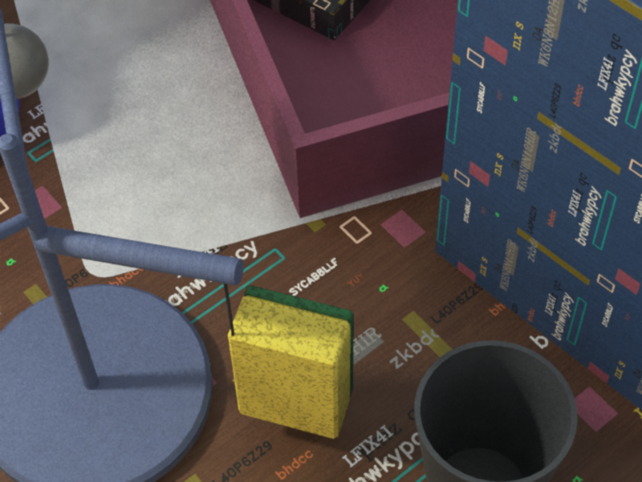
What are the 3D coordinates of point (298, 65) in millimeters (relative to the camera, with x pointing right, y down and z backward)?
(-16, -124, -954)

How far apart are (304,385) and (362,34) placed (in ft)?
1.107

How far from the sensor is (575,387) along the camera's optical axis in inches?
31.96

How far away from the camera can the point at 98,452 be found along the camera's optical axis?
2.557 feet

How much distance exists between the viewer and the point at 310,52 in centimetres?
96.0

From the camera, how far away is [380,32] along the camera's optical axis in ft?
3.180

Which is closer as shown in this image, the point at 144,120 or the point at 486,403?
the point at 486,403

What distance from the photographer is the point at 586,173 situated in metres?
0.689

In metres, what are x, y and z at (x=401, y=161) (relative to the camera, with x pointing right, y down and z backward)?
(0.052, -0.051, -0.872)

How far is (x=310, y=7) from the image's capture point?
95.3 cm

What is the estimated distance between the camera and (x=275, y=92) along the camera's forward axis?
33.34 inches

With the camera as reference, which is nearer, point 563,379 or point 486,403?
point 563,379

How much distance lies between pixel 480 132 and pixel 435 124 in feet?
0.378

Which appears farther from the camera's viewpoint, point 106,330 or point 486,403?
point 106,330

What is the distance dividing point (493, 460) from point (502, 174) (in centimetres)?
16.8

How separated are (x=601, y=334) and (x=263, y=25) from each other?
0.352 metres

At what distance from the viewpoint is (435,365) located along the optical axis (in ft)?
2.310
